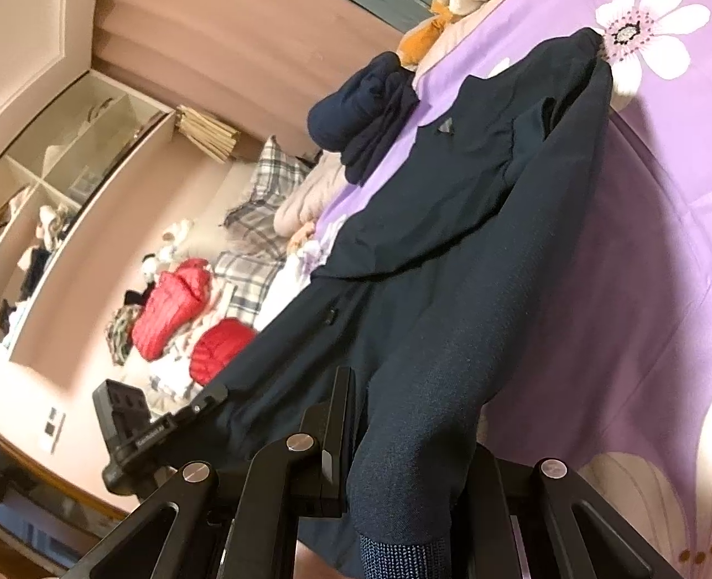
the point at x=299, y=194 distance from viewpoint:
121 cm
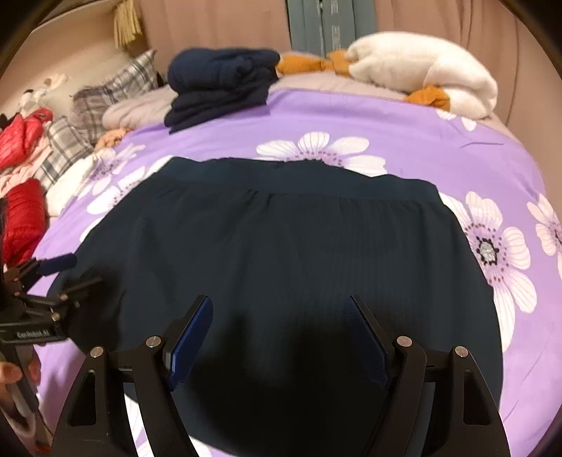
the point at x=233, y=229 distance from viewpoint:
24 cm
